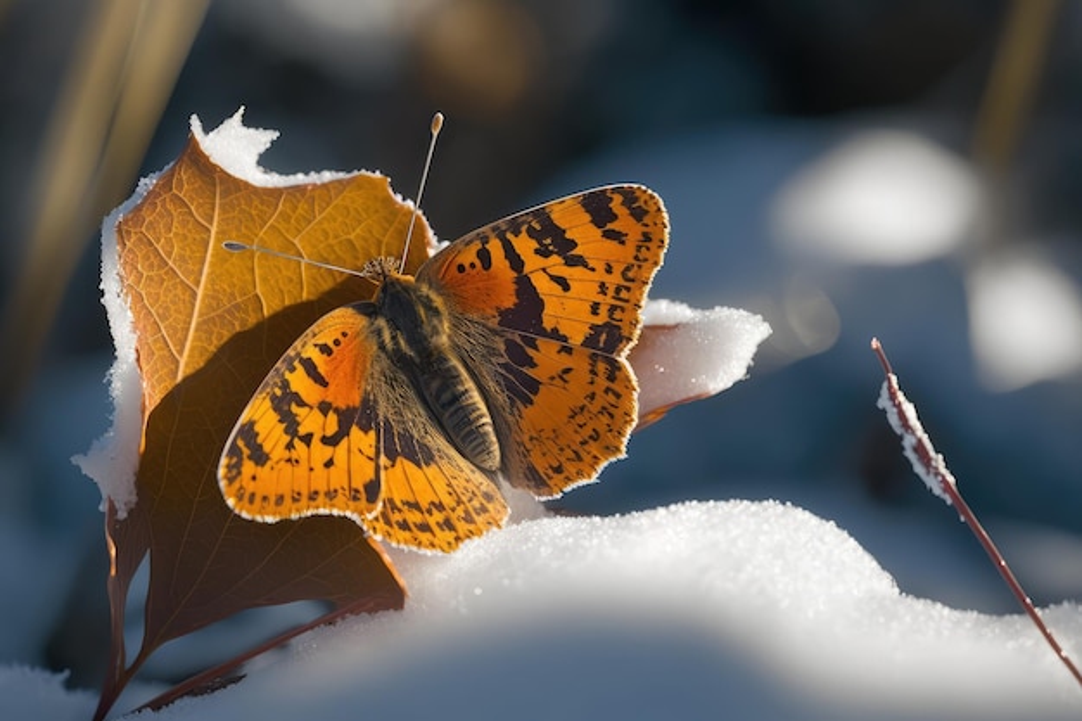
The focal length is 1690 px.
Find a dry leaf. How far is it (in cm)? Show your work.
Position in the image: (220, 376)
Endpoints: (106, 708), (256, 189)
Size in the image = √((256 - 106)² + (708 - 189)²) = 540 px
True size ≈ 4.7 cm
Distance from the camera = focal length · true size / size in the image = 1690 · 4.7 / 540 = 14.7 cm
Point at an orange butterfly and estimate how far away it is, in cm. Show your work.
Position in the image: (460, 379)
Endpoints: (239, 514), (664, 251)
Size in the image = √((664 - 239)² + (514 - 251)²) = 500 px
True size ≈ 4.9 cm
Distance from the camera = focal length · true size / size in the image = 1690 · 4.9 / 500 = 16.6 cm
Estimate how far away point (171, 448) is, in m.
0.145
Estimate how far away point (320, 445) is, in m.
0.160
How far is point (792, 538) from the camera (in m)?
0.145
